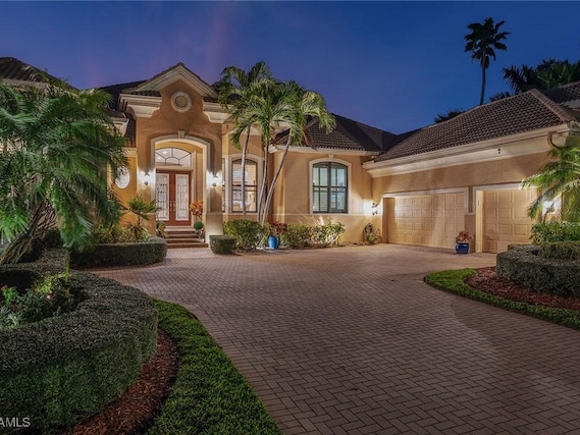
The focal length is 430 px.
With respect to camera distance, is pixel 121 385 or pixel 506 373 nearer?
pixel 121 385

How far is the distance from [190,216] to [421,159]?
429 inches

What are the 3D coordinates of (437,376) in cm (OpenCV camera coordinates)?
(159, 171, 460)

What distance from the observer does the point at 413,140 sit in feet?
68.0

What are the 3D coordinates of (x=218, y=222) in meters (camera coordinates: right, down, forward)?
(-2.93, 0.21, 17.41)

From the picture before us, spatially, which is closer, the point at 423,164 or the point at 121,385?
the point at 121,385

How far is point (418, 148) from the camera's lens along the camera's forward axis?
1855cm

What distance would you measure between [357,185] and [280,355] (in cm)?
1616

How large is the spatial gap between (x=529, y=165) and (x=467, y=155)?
2.45 metres

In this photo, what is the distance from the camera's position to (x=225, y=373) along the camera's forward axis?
4272mm

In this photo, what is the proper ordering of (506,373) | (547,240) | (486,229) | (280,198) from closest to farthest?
(506,373) < (547,240) < (486,229) < (280,198)

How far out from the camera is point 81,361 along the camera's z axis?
11.0 feet

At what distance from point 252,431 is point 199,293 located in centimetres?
563

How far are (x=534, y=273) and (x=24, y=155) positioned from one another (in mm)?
8765

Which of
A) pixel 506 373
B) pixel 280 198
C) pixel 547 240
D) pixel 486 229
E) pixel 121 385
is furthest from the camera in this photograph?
pixel 280 198

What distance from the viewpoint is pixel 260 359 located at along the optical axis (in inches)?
199

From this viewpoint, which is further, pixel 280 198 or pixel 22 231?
pixel 280 198

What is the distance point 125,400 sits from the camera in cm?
373

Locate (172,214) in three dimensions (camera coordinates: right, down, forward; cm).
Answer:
(-555, -14, 2008)

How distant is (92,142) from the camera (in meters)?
5.41

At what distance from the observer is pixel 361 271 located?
38.4 feet

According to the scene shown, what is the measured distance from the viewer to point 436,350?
5.40 metres

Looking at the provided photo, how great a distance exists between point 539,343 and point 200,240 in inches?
554
